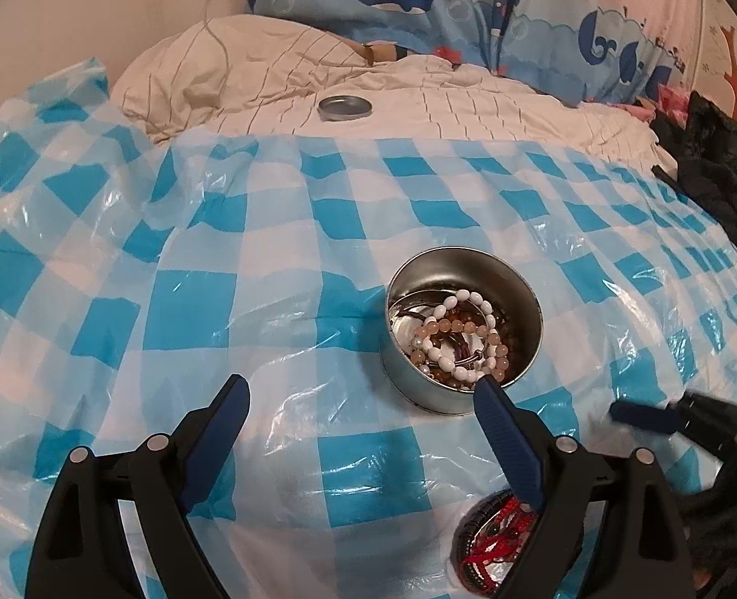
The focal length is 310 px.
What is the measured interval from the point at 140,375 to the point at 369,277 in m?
0.174

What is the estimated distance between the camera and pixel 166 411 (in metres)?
0.141

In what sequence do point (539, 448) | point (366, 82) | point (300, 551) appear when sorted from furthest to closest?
point (366, 82)
point (300, 551)
point (539, 448)

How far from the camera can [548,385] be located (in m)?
0.187

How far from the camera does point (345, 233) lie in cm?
26.7

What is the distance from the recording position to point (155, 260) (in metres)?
0.233

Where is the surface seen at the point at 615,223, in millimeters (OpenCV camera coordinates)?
(338, -101, 322)

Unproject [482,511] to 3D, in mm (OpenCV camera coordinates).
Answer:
(65, 119, 139)

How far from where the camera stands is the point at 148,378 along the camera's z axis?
14.0 cm

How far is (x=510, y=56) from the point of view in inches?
26.36

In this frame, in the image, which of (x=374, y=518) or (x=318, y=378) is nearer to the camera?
(x=374, y=518)

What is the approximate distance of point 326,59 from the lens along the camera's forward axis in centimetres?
65.5

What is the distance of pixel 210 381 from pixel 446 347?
0.466 feet

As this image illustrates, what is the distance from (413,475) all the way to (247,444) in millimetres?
95

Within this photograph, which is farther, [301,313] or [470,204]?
[470,204]

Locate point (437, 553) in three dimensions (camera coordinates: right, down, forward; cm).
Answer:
(3.8, 13.4, 12.2)

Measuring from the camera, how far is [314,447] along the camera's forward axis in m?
0.160

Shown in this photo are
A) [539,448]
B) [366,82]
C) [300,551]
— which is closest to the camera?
[539,448]

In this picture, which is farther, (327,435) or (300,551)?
(327,435)

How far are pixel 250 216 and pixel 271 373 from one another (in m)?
0.139

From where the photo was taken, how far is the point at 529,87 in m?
0.705

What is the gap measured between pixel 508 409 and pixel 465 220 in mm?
242

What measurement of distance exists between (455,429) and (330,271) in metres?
0.131
